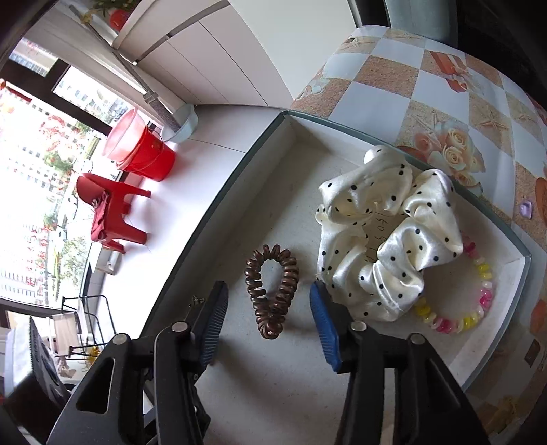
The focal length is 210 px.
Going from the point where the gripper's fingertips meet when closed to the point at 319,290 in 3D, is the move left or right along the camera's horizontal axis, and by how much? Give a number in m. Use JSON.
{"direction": "right", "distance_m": 0.025}

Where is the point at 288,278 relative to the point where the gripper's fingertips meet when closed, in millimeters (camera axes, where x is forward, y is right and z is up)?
(4, 12, 7)

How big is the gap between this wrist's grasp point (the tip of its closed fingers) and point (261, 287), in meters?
0.023

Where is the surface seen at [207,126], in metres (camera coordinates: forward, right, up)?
(1.200, -0.390, 0.693)

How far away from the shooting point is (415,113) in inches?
5.15

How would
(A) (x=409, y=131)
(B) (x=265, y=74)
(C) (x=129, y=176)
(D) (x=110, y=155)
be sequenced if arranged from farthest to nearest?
1. (C) (x=129, y=176)
2. (D) (x=110, y=155)
3. (B) (x=265, y=74)
4. (A) (x=409, y=131)

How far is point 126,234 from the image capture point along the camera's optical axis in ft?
3.578

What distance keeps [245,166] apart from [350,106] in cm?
11.7

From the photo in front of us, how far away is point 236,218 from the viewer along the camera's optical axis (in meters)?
0.172

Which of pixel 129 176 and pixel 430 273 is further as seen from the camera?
pixel 129 176

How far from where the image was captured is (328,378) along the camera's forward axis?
0.377 feet

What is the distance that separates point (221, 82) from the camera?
831 mm

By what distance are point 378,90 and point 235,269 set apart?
0.218 metres

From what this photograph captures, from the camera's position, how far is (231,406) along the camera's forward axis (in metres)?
0.137

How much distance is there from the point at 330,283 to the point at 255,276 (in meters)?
0.050

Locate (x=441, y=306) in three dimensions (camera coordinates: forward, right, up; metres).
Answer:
(0.094, 0.111, -0.047)

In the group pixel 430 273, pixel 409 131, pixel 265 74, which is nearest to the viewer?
pixel 430 273

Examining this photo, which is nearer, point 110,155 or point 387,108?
point 387,108

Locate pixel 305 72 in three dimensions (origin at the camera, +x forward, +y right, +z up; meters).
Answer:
(0.414, 0.095, 0.406)

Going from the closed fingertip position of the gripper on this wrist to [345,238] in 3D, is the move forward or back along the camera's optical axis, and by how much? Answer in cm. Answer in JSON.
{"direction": "back", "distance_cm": 2.2}

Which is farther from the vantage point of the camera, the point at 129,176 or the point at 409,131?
the point at 129,176

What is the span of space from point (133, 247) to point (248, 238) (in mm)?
1447

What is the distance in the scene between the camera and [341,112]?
162 millimetres

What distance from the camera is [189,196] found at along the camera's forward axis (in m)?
1.106

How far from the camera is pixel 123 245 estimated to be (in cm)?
134.7

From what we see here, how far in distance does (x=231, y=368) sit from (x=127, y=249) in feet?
5.069

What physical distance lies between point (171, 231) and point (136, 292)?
20.30 inches
